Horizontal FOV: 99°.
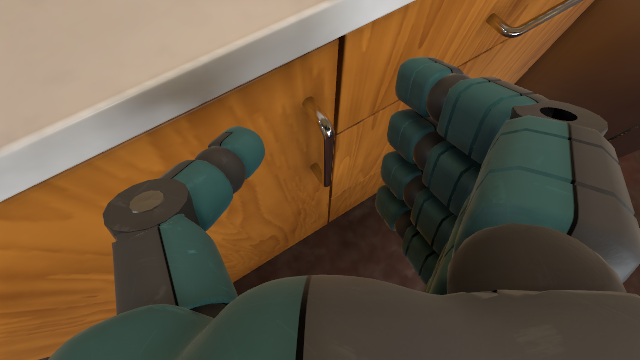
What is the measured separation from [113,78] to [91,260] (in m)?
0.24

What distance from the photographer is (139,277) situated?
0.08m

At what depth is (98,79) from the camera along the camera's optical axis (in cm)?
16.5

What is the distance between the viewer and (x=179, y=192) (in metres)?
0.12

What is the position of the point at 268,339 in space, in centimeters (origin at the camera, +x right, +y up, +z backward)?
(-0.5, -1.6, -2.8)

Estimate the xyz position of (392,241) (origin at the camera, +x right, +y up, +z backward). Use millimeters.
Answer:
(274, -233, -1032)

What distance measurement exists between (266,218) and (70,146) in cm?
36.4

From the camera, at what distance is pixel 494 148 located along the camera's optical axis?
0.08 metres

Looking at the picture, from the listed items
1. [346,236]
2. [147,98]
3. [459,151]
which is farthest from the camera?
[346,236]

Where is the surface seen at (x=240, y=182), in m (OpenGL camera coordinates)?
(-0.044, -0.001, -0.149)

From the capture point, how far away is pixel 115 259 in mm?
96

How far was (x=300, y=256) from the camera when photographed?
1.02 m

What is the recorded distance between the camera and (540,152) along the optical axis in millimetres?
65

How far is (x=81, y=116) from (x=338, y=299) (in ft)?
0.64

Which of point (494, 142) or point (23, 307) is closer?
point (494, 142)

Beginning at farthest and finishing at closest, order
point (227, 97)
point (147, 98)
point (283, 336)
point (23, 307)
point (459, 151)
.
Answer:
point (23, 307), point (227, 97), point (147, 98), point (459, 151), point (283, 336)

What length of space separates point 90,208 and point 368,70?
0.29 m

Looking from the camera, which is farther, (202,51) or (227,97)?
(227,97)

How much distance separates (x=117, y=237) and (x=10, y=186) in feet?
0.44

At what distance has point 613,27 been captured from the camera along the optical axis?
537 mm

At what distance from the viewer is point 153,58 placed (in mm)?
170

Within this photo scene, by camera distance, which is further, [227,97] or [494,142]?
[227,97]

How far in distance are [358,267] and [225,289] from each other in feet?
3.19
